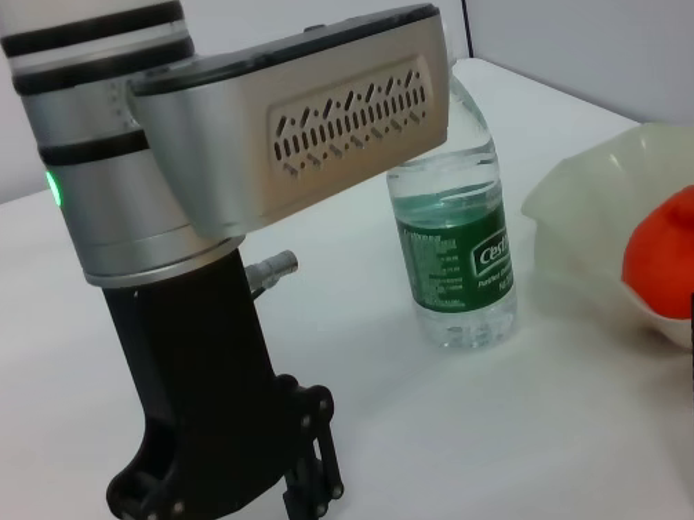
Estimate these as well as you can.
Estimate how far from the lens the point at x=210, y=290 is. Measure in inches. From where the picture was taken, the point at x=210, y=290 is about 10.7 inches away.
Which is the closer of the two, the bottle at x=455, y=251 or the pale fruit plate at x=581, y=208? Comparing the bottle at x=455, y=251 and the pale fruit plate at x=581, y=208, the smaller distance from the camera belongs to the bottle.
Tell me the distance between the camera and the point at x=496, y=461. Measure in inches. The distance between the lens and the point at x=496, y=461 is 15.5 inches.
